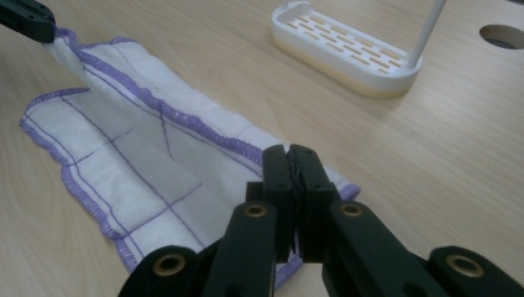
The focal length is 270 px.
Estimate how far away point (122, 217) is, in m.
0.190
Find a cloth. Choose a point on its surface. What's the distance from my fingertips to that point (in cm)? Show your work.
Where the fingertips would meet: at (282, 164), depth ≈ 11.2 cm
Cloth: at (157, 152), depth ≈ 22.0 cm
Ahead = object depth − fingertip depth = 22.0 − 11.2 = 10.8 cm
Right of the fingertips ≈ -9.4 cm
Down from the fingertips ≈ -0.3 cm
Total distance = √(ahead² + right² + down²) = √(10.8² + (-9.4)² + (-0.3)²) = 14.3 cm
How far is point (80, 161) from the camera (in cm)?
22.0
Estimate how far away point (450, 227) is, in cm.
17.6
